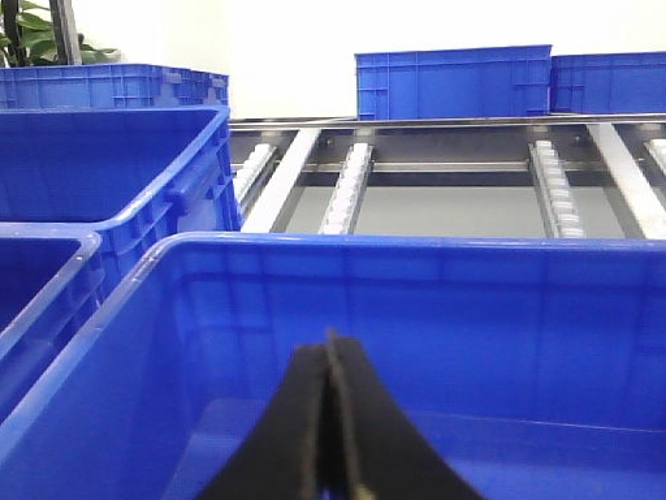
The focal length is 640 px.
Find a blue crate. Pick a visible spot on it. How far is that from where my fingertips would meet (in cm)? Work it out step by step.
Where the fingertips would meet: pixel (330, 390), depth ≈ 11.7 cm
Blue crate: pixel (496, 80), depth ≈ 144.0 cm
Forward = object depth - fingertip depth = 144.0 - 11.7 = 132.3 cm
Right of the fingertips ≈ 40.4 cm
Down from the fingertips ≈ -33.2 cm
Total distance = √(forward² + right² + down²) = √(132.3² + 40.4² + (-33.2)²) = 142.3 cm
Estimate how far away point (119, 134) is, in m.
0.83
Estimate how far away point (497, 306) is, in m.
0.46
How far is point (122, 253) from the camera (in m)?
0.53
